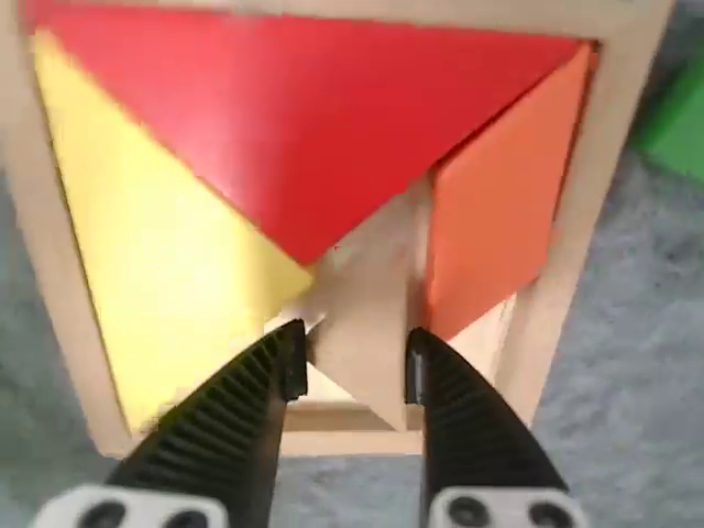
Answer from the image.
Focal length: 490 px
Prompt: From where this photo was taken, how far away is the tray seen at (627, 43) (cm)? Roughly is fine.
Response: 9 cm

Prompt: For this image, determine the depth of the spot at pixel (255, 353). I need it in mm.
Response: 112 mm

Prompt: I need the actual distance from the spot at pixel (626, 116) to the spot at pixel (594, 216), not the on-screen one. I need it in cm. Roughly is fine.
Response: 2 cm

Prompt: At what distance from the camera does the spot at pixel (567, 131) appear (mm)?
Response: 100 mm

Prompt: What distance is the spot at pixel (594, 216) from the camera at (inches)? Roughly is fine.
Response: 4 in

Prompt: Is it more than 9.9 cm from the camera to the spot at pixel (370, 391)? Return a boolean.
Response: true

